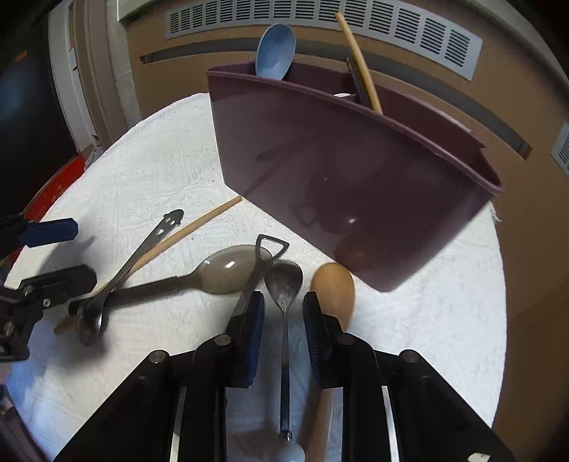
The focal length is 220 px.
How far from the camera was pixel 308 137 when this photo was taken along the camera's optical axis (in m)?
0.097

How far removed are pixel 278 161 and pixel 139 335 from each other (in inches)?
5.56

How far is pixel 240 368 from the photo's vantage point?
6.9 centimetres

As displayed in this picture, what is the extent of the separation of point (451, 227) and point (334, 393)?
0.347 feet

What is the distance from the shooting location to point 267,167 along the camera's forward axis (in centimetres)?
13.3

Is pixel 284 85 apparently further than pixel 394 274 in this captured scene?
No

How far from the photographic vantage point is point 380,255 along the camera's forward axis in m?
0.117

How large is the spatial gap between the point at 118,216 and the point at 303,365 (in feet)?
0.650

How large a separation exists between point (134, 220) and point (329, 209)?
163 mm

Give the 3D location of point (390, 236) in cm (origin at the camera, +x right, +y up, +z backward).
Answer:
(5.5, 0.3, -10.3)

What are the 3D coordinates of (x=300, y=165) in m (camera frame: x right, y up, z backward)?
(0.010, 0.041, -0.114)

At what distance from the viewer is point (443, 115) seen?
96 mm

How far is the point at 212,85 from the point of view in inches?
4.38

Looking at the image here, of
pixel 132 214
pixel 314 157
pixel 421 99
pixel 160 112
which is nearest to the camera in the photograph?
pixel 314 157

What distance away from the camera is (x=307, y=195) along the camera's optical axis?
0.415 feet

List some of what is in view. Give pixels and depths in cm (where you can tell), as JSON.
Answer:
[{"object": "maroon caddy", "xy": [338, 177], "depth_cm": 10.2}, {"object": "blue spoon", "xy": [275, 51]}, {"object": "chopstick", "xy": [361, 66], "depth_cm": 10.6}, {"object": "slim metal spoon", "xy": [283, 280], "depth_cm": 13.3}, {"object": "wooden spoon", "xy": [332, 288], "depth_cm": 13.1}, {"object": "grey spoon", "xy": [227, 269], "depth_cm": 13.5}]

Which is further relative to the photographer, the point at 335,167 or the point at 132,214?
the point at 132,214

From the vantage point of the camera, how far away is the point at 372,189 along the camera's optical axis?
3.64 inches
